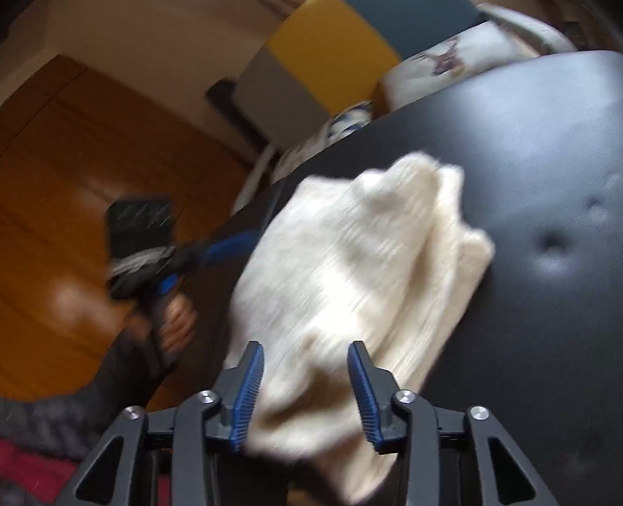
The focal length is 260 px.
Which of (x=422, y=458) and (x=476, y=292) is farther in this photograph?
(x=476, y=292)

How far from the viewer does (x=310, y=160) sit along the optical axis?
666 millimetres

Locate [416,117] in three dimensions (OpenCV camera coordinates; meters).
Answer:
(0.190, -0.251, 0.395)

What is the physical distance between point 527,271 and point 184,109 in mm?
1975

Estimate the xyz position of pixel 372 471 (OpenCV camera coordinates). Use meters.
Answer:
(0.052, 0.175, 0.149)

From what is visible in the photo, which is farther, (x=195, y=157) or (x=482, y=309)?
(x=195, y=157)

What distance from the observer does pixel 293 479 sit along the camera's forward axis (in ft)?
0.662

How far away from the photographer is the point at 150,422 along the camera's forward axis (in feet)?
0.192

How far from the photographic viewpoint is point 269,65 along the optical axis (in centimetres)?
91.1

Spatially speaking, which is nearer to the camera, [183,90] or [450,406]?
[450,406]

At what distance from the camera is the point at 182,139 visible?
143.7cm

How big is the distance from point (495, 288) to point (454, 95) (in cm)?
36.3

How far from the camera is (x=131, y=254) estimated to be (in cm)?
22.5

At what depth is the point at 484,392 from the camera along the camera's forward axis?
13.8cm

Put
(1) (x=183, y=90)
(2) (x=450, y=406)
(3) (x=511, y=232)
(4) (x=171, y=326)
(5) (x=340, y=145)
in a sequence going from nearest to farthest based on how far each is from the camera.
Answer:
1. (2) (x=450, y=406)
2. (3) (x=511, y=232)
3. (4) (x=171, y=326)
4. (5) (x=340, y=145)
5. (1) (x=183, y=90)

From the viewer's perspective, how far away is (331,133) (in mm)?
889

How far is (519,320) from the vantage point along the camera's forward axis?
145 millimetres

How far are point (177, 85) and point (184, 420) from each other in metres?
1.881

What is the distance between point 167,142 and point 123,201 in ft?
4.980

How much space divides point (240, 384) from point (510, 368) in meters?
0.183

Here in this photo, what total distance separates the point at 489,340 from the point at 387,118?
473 mm

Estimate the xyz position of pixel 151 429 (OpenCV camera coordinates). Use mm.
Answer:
(-51, 55, 56)

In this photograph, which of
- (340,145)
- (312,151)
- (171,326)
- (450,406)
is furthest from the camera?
(312,151)
